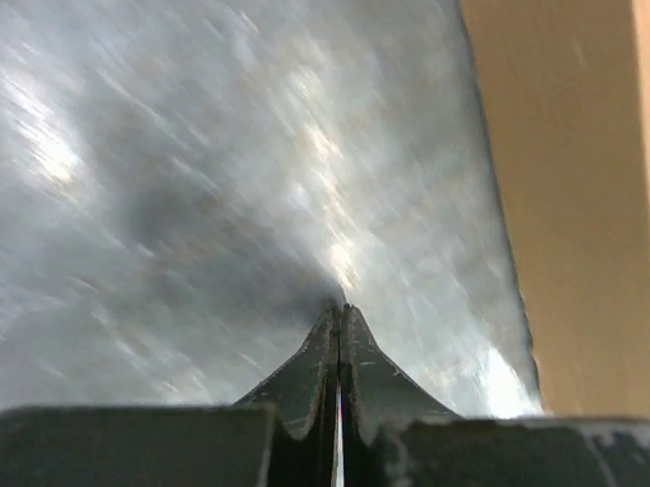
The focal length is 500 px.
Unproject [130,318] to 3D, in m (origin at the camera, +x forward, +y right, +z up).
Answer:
(0.134, -0.051, -0.020)

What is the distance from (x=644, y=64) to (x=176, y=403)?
142 mm

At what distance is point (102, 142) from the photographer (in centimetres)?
11.7

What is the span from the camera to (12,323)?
125 mm

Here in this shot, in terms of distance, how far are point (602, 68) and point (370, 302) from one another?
0.288 feet

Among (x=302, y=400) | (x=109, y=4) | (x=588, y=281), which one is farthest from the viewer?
(x=588, y=281)

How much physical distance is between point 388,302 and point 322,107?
0.208 ft

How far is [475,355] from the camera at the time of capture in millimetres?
176

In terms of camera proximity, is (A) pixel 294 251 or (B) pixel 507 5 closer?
(B) pixel 507 5

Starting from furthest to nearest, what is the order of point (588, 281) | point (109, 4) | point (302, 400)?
point (588, 281)
point (109, 4)
point (302, 400)

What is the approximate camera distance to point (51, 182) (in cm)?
11.7

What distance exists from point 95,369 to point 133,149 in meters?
0.061

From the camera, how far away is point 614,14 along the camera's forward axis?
0.091 meters

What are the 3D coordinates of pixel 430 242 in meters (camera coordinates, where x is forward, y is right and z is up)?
(0.153, 0.033, 0.000)

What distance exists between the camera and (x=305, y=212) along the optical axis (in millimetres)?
138

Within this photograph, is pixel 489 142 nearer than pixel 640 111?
No

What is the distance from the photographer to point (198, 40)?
4.55 inches

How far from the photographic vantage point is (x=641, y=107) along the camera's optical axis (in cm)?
9.5

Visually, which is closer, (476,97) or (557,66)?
(557,66)

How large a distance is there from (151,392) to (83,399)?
17 mm

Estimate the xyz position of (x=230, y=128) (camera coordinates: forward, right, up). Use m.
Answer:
(0.124, -0.023, 0.028)

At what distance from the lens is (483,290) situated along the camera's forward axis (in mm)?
166

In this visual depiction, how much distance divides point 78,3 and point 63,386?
3.73 inches
